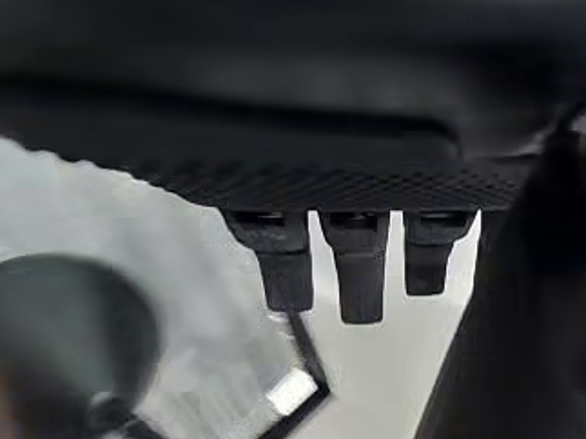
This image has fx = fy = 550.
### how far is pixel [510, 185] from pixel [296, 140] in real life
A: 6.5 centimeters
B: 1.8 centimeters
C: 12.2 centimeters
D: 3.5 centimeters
D

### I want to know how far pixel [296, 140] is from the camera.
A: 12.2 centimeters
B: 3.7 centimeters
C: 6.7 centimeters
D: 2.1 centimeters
C

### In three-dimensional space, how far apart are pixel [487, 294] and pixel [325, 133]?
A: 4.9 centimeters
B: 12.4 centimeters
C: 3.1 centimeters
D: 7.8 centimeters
C

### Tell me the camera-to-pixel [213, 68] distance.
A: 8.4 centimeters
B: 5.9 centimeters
B

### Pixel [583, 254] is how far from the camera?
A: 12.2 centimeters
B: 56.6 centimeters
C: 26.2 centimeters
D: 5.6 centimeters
D

